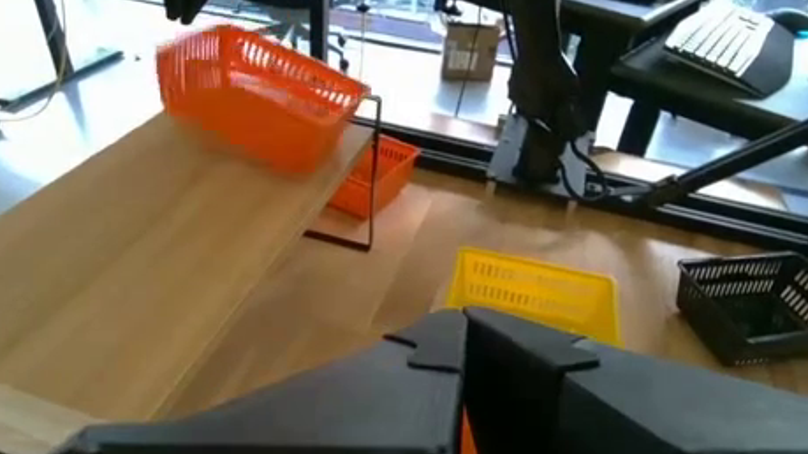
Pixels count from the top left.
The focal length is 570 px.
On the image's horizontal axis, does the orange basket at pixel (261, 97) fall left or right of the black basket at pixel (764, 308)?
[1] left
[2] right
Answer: 1
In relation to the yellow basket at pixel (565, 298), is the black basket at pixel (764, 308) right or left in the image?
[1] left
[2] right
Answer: 2
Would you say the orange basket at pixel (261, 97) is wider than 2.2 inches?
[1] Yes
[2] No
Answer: 1
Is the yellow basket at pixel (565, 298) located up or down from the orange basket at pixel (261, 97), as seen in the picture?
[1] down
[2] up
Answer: 1
